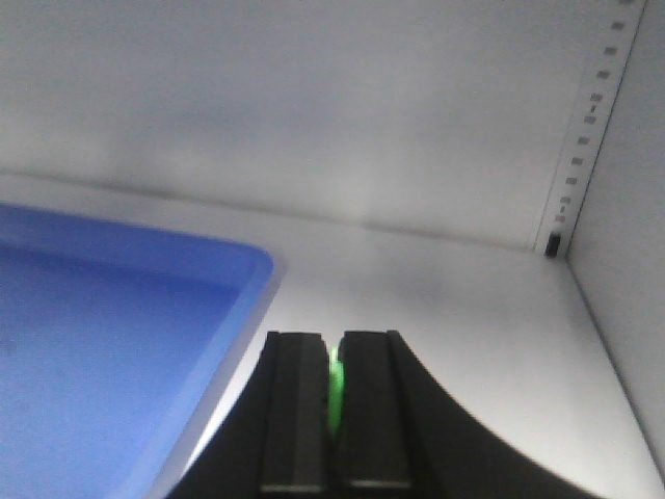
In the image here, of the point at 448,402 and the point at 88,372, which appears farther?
the point at 88,372

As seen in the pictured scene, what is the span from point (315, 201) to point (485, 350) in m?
0.253

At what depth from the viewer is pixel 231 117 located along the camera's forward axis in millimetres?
541

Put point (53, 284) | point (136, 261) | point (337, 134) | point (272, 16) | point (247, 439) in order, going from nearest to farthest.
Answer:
point (247, 439) < point (53, 284) < point (136, 261) < point (272, 16) < point (337, 134)

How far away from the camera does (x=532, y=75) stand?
471mm

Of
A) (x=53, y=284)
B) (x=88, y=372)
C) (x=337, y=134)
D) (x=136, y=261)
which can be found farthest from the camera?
(x=337, y=134)

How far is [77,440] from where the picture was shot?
0.929ft

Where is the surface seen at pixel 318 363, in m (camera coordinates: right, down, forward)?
(-0.002, 0.026, 0.104)

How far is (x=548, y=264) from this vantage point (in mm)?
503

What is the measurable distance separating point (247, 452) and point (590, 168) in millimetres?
492

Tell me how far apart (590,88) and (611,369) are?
0.247 meters

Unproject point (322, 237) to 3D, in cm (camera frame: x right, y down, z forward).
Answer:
(-0.7, 0.6, 51.6)

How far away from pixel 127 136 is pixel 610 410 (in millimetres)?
517

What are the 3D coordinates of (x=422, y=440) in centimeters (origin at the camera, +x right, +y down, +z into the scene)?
(1.3, 3.0, 7.4)

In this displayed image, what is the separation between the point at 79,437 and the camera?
28.5cm

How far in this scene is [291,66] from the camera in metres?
0.506

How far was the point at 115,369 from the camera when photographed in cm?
33.1

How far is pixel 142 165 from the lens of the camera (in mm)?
585

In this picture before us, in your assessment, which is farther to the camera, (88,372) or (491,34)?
(491,34)

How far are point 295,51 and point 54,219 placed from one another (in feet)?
0.876

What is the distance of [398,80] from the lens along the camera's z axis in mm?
493

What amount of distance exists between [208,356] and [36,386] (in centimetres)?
10.5

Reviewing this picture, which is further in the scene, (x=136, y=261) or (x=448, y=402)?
(x=136, y=261)
